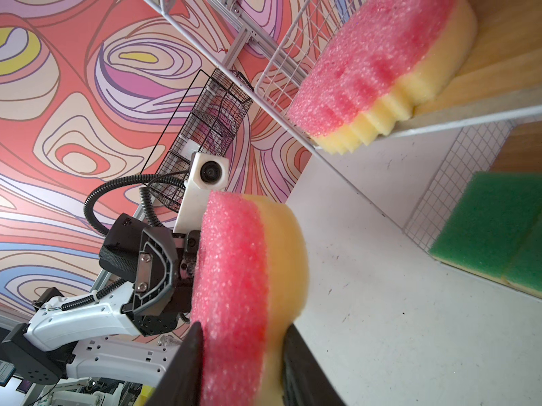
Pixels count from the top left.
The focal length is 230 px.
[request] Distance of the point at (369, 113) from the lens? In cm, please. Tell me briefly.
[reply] Relative to the camera, the point at (369, 113) sits at a depth of 13.7 centimeters.
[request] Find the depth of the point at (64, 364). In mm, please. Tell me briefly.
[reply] From the viewpoint of this photo, the point at (64, 364) is 331 millimeters away.
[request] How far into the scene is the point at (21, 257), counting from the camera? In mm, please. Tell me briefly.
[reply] From the viewpoint of this photo, the point at (21, 257) is 523 millimeters away.
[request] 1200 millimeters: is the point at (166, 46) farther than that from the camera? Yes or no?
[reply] no
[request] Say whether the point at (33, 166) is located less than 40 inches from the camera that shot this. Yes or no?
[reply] yes
